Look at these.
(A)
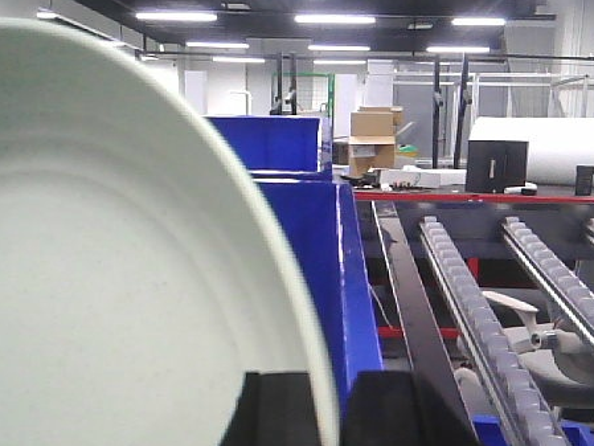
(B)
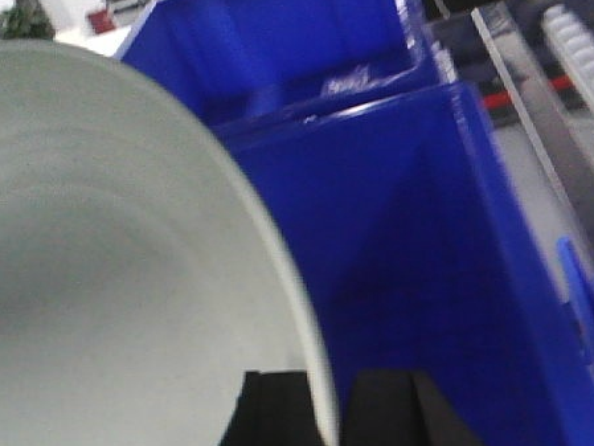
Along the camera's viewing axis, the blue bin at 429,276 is 53.9cm out.
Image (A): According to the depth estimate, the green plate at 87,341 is 16.6cm from the camera.
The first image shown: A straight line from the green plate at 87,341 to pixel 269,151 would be 101.8cm long.
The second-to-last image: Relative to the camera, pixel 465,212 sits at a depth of 115.1cm.
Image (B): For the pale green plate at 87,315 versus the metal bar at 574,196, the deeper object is the metal bar.
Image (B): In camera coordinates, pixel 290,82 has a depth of 89.8cm.
